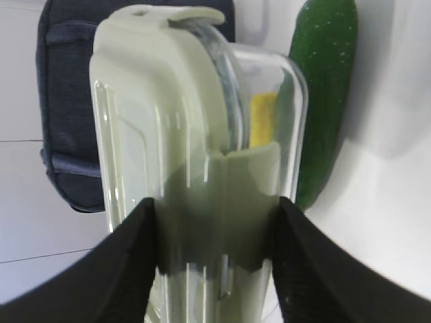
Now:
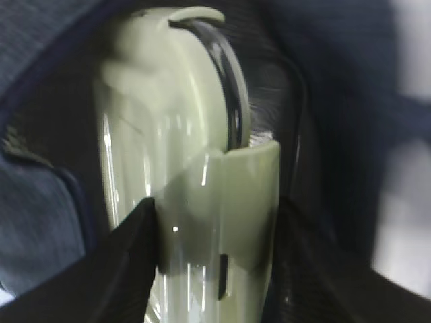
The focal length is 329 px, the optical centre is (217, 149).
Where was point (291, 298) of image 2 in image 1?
on the gripper
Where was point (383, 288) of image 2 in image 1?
on the gripper
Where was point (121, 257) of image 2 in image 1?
on the gripper
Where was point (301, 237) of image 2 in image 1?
on the gripper
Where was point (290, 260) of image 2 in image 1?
on the gripper
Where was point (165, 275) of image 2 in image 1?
moved
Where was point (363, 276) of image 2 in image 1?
on the gripper
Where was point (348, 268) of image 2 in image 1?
on the gripper
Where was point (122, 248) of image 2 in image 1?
on the gripper
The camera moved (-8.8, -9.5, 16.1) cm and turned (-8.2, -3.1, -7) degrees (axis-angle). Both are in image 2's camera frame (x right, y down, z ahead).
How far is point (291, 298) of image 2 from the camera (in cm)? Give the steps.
In image 1: it moves with the camera, so can't triangulate
Depth by eye ≈ 9.2 cm
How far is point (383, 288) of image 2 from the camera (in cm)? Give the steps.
In image 1: it moves with the camera, so can't triangulate
Depth by eye ≈ 6.7 cm
